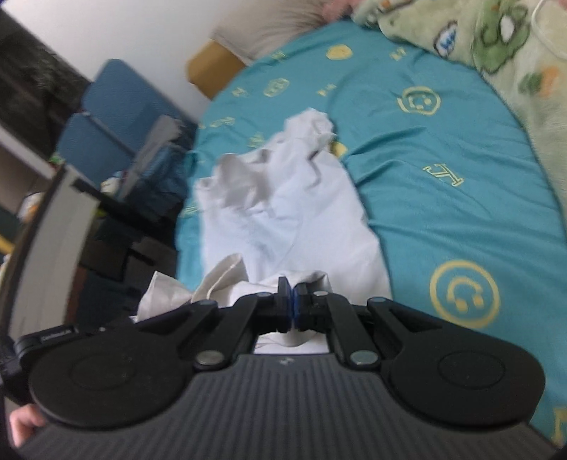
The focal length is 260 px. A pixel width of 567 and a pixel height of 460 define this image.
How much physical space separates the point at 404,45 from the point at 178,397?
2.237ft

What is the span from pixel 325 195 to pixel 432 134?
0.624ft

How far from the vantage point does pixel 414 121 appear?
365mm

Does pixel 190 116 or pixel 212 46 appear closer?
pixel 212 46

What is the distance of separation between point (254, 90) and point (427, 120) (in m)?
0.569

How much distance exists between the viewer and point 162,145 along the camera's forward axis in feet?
3.438

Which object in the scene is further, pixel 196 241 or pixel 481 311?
pixel 196 241

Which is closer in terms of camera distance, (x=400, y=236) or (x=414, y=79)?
(x=400, y=236)

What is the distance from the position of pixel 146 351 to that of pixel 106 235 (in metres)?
1.516

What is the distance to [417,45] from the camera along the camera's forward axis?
0.430 meters

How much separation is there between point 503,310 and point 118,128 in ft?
5.490

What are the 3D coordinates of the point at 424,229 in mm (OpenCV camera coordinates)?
(157, 9, 279)

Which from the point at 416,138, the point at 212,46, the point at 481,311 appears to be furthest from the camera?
the point at 212,46

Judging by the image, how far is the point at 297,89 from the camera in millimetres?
604

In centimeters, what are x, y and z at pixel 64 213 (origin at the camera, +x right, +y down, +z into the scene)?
(-71.4, -2.5, 61.6)

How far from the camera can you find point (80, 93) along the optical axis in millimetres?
1057

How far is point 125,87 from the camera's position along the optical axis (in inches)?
41.68

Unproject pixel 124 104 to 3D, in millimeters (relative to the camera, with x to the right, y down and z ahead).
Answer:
(-880, -629, 1118)

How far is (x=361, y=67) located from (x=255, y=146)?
0.315 m

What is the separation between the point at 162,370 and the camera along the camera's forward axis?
1.88 inches

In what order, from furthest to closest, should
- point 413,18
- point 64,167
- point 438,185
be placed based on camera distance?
1. point 64,167
2. point 413,18
3. point 438,185

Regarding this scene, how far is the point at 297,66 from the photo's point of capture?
0.682m

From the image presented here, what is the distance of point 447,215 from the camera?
10.62 inches
